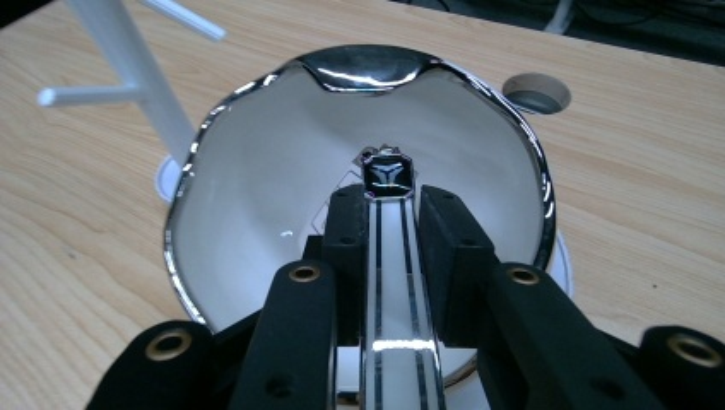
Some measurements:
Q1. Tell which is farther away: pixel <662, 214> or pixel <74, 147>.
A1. pixel <74, 147>

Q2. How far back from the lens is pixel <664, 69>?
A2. 28.5 centimetres

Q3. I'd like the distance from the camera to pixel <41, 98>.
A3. 14.0 centimetres

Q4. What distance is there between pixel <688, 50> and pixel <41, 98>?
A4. 177.7 centimetres

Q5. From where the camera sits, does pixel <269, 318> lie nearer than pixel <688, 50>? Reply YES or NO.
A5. YES

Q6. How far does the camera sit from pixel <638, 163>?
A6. 23.5 centimetres

